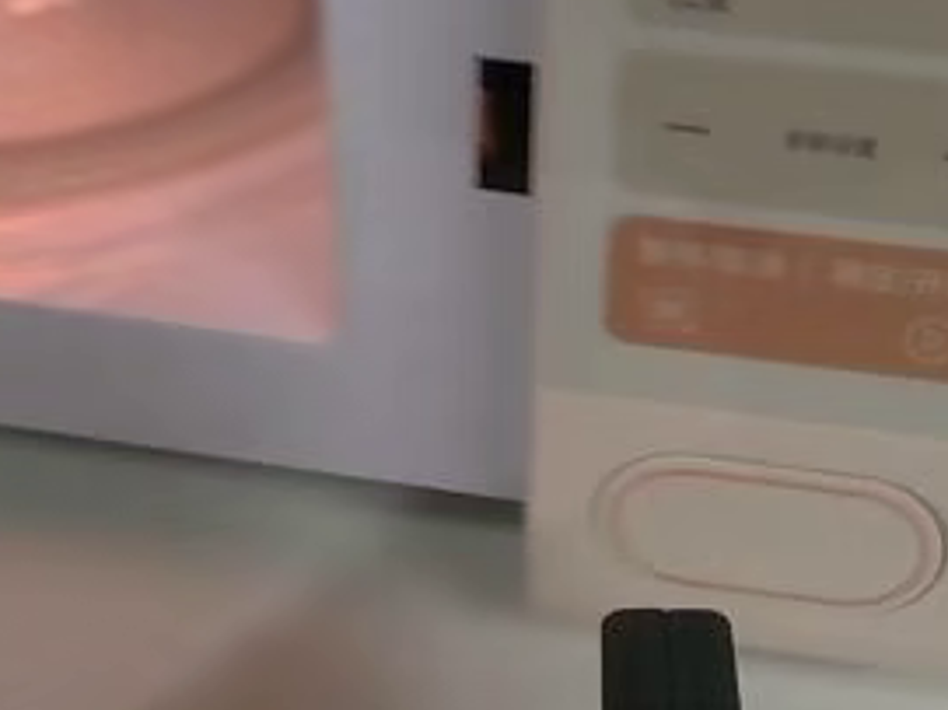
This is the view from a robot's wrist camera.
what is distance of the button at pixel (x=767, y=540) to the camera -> 9.0 inches
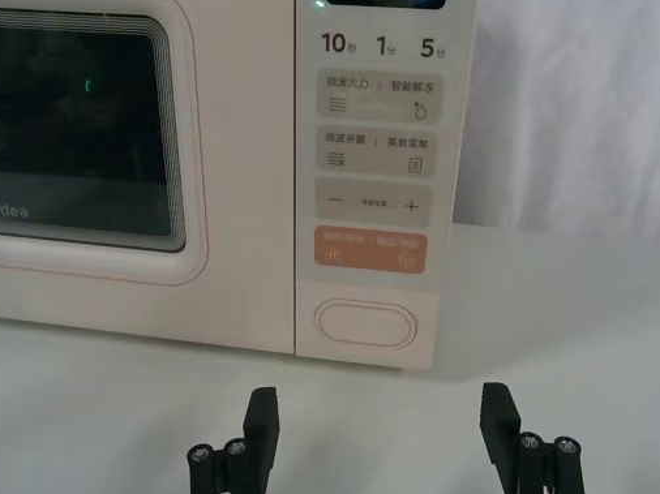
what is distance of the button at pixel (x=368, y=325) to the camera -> 11.4 inches
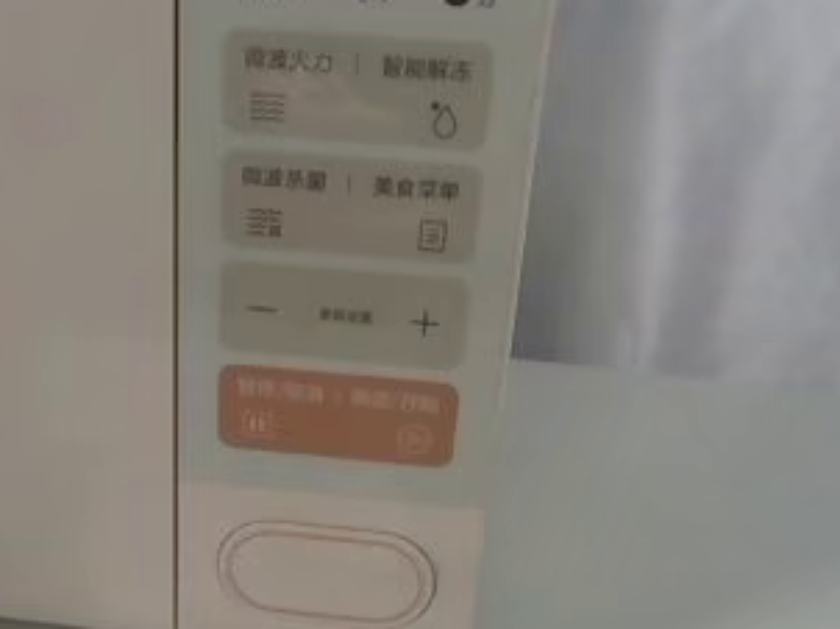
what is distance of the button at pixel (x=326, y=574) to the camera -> 11.4 inches
